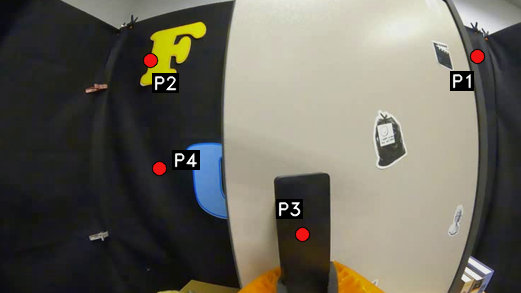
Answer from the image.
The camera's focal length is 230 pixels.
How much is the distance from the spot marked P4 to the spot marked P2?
Roughly 0.494 m in a straight line.

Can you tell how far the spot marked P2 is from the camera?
Around 0.821 m.

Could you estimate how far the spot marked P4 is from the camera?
The depth is 0.805 m.

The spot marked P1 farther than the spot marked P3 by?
Around 0.561 m deeper.

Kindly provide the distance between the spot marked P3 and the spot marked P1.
Roughly 1.261 m in a straight line.

